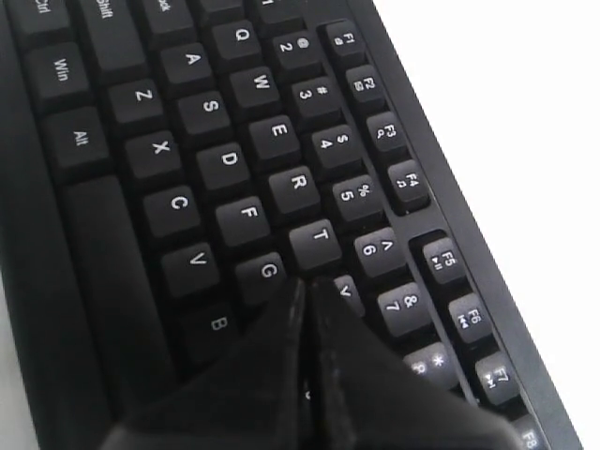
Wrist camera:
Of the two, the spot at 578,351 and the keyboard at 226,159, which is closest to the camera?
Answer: keyboard at 226,159
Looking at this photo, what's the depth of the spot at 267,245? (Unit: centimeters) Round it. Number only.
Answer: 14
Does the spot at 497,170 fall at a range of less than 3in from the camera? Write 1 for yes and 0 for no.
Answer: 0
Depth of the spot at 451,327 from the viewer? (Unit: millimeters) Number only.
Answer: 141
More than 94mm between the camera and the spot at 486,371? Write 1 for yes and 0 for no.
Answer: 1
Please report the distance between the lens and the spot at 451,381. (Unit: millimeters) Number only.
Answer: 136
